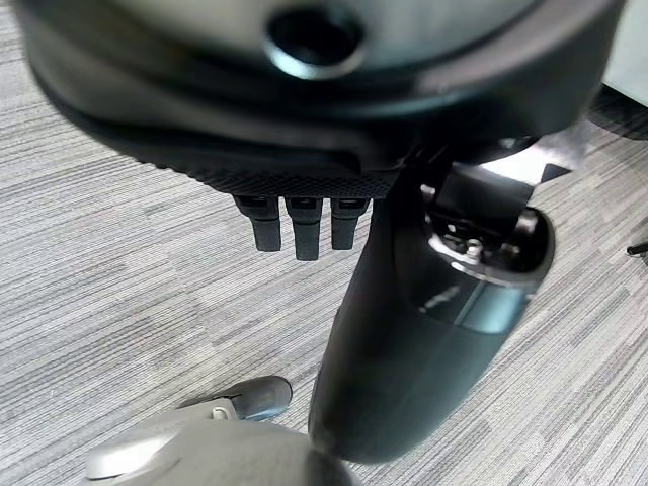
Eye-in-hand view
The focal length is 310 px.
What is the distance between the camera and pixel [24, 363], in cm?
roughly 45 centimeters
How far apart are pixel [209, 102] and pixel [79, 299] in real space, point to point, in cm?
roughly 60 centimeters
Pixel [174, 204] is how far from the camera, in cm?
roughly 57 centimeters
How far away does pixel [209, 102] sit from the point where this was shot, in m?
roughly 0.05 meters
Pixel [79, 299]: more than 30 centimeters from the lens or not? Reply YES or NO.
YES
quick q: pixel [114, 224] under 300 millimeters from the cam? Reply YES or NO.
NO
